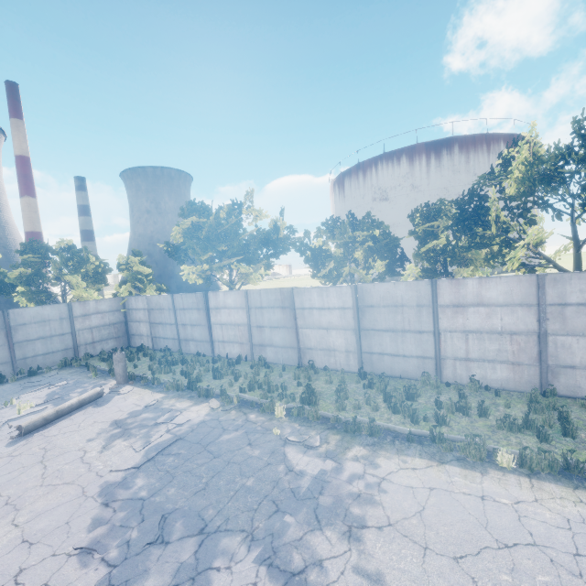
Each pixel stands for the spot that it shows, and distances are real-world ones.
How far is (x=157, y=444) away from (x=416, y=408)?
7284mm

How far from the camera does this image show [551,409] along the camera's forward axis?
8109 millimetres

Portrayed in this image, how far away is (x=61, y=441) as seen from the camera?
8.73 m

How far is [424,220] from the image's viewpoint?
1364cm

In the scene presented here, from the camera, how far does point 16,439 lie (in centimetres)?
908

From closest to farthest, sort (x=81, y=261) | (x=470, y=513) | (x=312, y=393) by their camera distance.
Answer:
(x=470, y=513) → (x=312, y=393) → (x=81, y=261)

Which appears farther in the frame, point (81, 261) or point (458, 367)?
point (81, 261)

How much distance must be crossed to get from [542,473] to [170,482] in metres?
7.75

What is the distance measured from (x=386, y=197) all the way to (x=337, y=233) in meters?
59.3

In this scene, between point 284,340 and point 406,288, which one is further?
point 284,340

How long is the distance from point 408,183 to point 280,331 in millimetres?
65958

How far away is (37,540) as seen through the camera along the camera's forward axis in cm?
530

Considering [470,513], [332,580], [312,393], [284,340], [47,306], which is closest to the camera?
[332,580]

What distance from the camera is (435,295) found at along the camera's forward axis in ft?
33.8

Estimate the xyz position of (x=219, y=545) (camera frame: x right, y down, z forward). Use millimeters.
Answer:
(-1232, 4217, 4898)

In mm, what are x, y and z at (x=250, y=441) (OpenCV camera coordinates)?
(-1145, 4001, 7879)

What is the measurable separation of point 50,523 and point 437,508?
7.31 meters

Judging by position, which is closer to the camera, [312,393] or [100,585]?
[100,585]

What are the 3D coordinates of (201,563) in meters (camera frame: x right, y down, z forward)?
(-1.43, 4.26, 4.61)

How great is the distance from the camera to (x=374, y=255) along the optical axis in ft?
61.7

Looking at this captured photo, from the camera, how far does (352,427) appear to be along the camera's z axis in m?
7.81

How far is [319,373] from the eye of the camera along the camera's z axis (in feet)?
40.8

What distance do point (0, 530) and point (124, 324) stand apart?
17.0m
